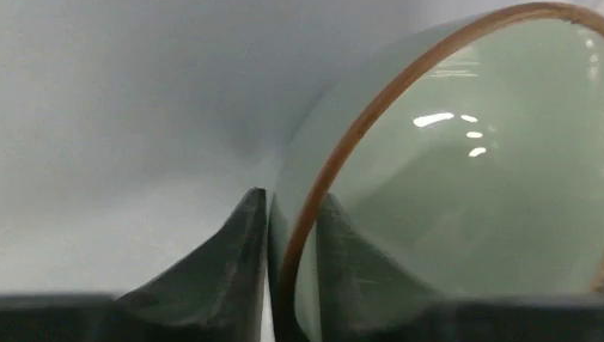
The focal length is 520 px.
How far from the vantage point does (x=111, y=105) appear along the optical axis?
12.6cm

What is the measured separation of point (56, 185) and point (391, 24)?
0.12 metres

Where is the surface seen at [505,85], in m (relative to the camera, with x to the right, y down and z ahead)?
(0.063, -0.027, 0.159)

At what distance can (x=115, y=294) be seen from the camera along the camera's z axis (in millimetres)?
145

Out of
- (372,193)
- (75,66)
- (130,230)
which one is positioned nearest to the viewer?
(75,66)

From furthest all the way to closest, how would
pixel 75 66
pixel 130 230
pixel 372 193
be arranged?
pixel 372 193
pixel 130 230
pixel 75 66

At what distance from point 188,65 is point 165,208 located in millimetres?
41

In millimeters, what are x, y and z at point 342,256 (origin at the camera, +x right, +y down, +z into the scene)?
(7, 15, 95)

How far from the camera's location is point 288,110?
6.28 inches

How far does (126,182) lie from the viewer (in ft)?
0.45

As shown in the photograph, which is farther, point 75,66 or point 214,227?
point 214,227

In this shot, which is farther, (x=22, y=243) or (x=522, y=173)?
(x=522, y=173)

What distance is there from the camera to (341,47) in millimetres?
164

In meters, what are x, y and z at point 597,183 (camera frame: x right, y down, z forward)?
(0.097, 0.004, 0.170)

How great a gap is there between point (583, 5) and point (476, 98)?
0.431 feet

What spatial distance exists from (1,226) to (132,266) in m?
0.04

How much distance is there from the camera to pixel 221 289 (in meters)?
0.08

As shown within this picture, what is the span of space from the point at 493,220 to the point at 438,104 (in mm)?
45

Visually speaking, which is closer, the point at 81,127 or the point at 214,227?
the point at 81,127

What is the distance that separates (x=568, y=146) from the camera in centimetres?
16.7

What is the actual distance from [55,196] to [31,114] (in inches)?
0.86

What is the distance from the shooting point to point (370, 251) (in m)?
0.10

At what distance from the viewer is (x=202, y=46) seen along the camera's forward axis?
13.5 centimetres
